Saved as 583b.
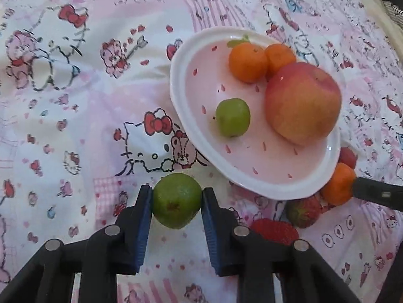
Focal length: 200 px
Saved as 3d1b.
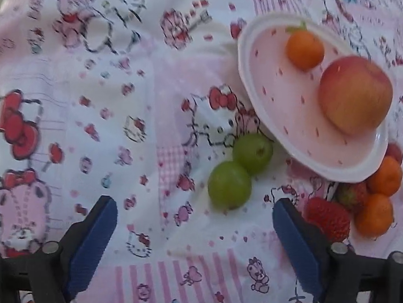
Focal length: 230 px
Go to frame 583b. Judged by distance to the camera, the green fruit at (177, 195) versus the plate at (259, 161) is closer.
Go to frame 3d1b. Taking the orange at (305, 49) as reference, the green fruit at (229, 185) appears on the left side in the photo.
